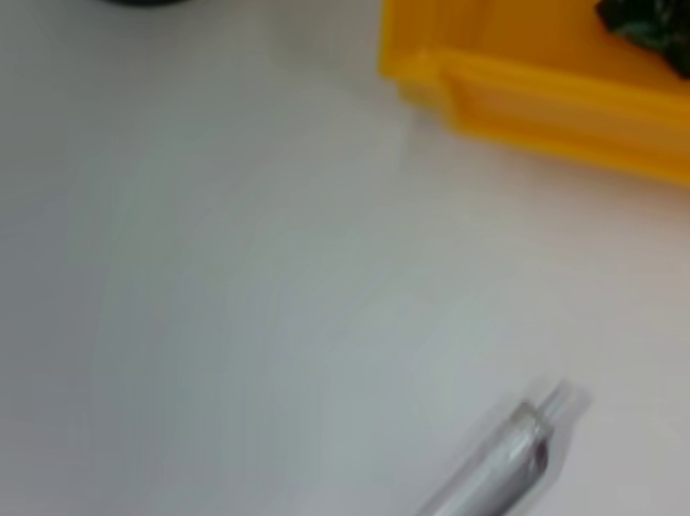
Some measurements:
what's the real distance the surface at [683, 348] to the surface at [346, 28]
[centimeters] 13.2
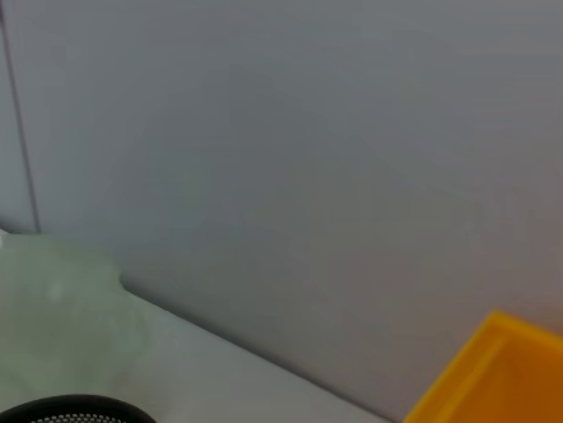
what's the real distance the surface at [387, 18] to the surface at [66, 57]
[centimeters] 22.4
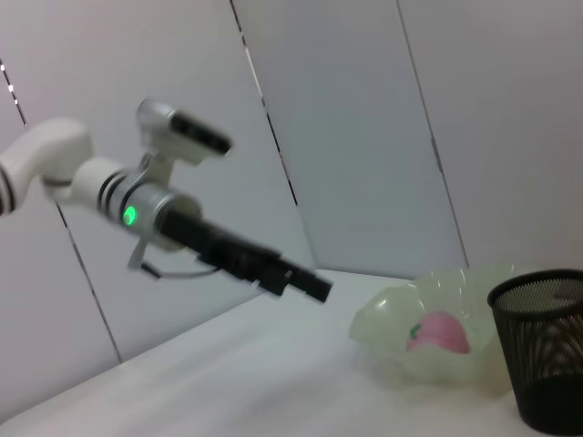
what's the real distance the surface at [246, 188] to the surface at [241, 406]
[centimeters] 49.1
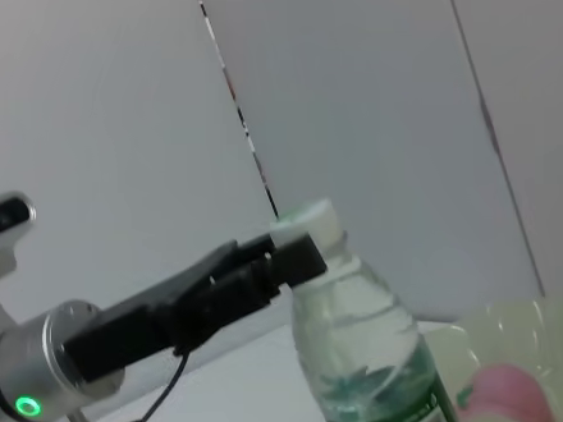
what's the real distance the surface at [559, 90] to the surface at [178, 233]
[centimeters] 51.5
